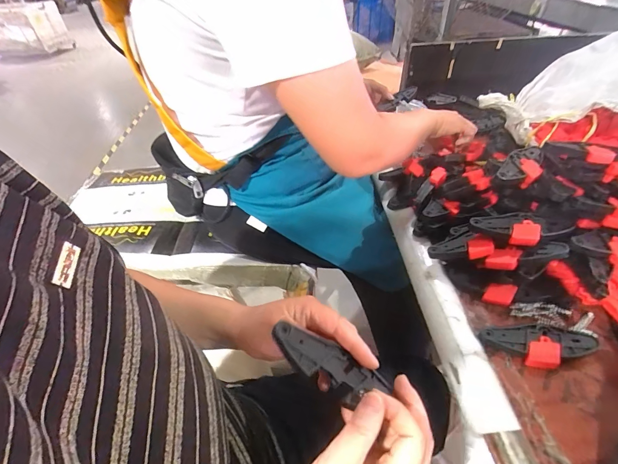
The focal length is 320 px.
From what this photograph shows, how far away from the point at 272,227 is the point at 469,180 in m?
0.337

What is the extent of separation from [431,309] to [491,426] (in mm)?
136

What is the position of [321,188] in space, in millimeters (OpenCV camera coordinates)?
(21, -74, 539)

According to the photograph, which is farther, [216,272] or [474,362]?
[216,272]

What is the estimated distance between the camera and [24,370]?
0.152 m

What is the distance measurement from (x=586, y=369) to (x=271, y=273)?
0.446 m

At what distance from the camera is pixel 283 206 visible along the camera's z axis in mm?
522

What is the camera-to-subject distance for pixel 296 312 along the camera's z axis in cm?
29.9

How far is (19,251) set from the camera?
0.175 m

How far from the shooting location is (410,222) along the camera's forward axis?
20.71 inches

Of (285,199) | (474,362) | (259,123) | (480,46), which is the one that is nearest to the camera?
(474,362)

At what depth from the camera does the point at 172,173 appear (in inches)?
20.63

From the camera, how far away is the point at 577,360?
0.355 m

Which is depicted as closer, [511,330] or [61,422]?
[61,422]

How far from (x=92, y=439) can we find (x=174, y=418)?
40mm

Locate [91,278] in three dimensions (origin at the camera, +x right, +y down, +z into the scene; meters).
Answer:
(-0.139, 0.030, 0.203)

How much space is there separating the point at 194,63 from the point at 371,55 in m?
1.692

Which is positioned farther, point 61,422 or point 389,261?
point 389,261

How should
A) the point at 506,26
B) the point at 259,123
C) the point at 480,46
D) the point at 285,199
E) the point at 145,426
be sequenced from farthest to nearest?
1. the point at 506,26
2. the point at 480,46
3. the point at 285,199
4. the point at 259,123
5. the point at 145,426

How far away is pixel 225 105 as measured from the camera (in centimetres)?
41.6

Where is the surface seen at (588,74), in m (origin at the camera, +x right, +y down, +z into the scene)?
(0.480, -0.271, 0.545)

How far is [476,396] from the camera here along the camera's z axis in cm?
33.6

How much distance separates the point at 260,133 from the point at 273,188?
9.6cm
